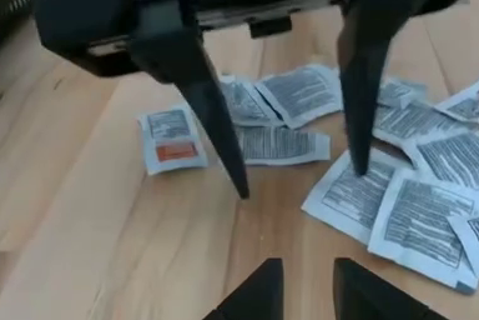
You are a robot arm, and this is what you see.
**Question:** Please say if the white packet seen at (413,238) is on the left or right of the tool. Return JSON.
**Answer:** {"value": "right"}

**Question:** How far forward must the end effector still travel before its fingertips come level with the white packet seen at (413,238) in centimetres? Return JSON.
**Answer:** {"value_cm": 6.8}

